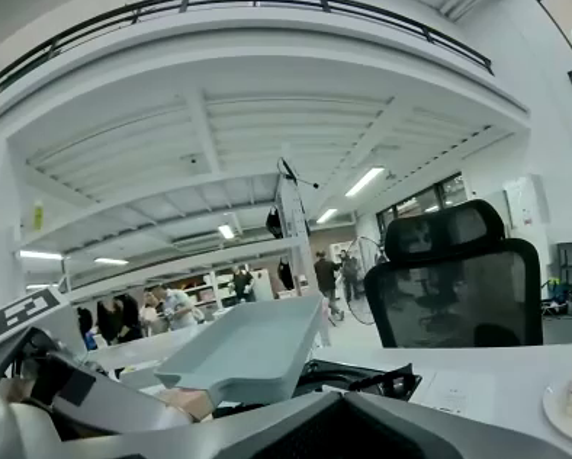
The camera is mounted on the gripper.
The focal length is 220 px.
Looking at the surface at (x=337, y=156) and the pan near (x=250, y=344), the camera sits closer to the pan near (x=250, y=344).
The photo places the surface at (x=497, y=161) at a depth of 2.41 m.
The depth offset of the surface at (x=418, y=196) relative to the surface at (x=311, y=103) is 1.85 m.
Of the two, the surface at (x=453, y=388) and the surface at (x=222, y=208), the one nearest the camera is the surface at (x=453, y=388).
The range from the camera to the surface at (x=272, y=201) is 1.81 m.
